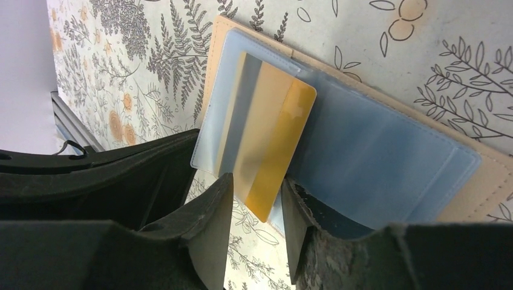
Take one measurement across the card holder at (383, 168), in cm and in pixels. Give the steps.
Physical size ≈ 6.7 cm
Opposite edges: (305, 129), (447, 202)
Apparent size = sqrt((447 - 305)^2 + (202 - 129)^2) = 160 px
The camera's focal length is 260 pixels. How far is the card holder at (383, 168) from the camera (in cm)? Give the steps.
Depth = focal length * physical size / apparent size = 260 * 6.7 / 160 = 10.9 cm
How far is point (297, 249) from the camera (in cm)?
9.0
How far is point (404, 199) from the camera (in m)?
0.110
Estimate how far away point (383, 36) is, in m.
0.106
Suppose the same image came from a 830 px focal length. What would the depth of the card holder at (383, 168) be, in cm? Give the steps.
Depth = focal length * physical size / apparent size = 830 * 6.7 / 160 = 34.8 cm
